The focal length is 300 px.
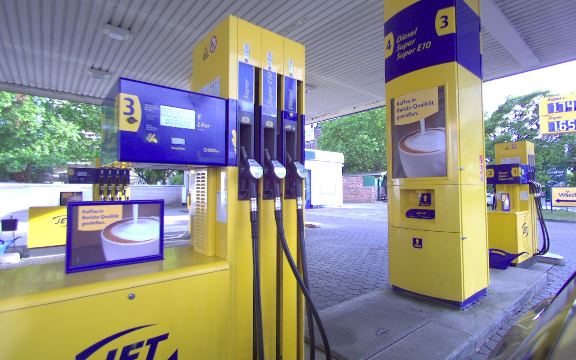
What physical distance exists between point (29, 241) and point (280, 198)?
7032 millimetres

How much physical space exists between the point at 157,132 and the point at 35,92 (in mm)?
12275

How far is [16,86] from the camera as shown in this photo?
9.79 m

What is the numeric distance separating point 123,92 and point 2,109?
42.0m

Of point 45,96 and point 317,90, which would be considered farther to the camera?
point 45,96

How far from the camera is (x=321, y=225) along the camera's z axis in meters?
11.4

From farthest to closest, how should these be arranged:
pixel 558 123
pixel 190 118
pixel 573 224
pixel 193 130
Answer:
1. pixel 558 123
2. pixel 573 224
3. pixel 193 130
4. pixel 190 118

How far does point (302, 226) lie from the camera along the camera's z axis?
11.2m

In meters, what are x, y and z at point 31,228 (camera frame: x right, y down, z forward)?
(-5.34, 1.05, 6.29)

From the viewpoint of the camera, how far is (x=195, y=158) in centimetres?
155

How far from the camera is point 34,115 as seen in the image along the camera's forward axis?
91.8ft

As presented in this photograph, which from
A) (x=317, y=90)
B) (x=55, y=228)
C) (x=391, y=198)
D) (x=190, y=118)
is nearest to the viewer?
(x=190, y=118)

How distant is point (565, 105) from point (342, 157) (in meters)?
14.1

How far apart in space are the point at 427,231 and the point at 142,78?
37.3 ft

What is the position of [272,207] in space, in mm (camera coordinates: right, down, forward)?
(-408, 1041, 10432)

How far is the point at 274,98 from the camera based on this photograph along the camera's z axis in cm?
183

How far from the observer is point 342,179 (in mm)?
25702

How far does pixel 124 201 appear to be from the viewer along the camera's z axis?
309 inches

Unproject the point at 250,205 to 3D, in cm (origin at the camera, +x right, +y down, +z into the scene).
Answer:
(-228, 190, 2022)

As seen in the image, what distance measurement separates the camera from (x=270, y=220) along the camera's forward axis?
10.5 metres

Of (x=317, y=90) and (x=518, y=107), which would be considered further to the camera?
(x=518, y=107)

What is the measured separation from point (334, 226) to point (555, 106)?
49.3 feet

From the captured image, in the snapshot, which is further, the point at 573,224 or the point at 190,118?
the point at 573,224
